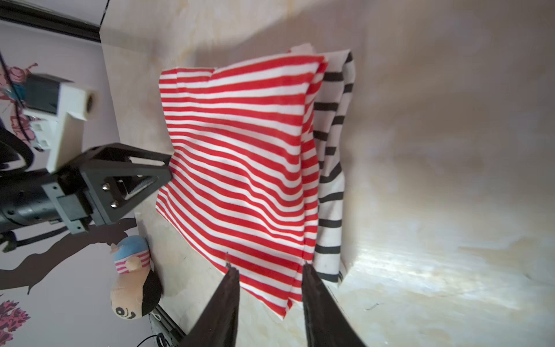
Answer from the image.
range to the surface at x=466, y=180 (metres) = 0.104
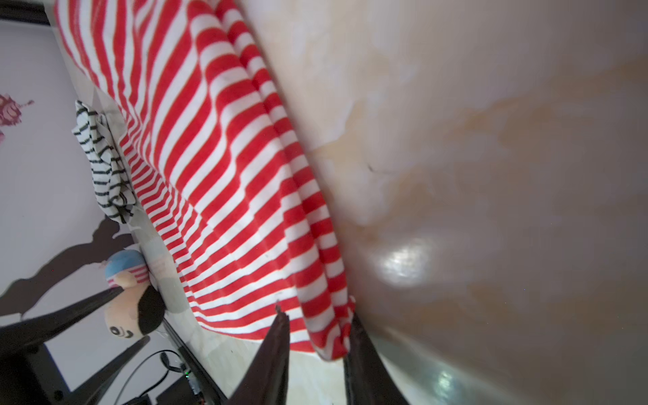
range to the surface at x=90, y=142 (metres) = 0.389
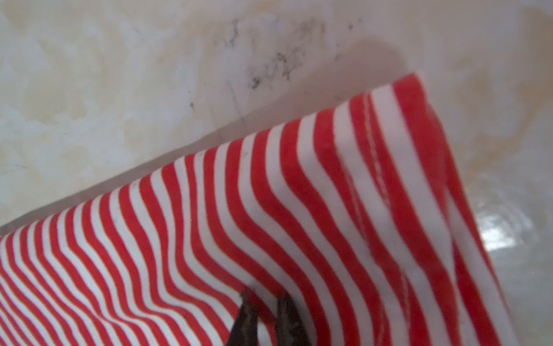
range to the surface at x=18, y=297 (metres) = 0.134
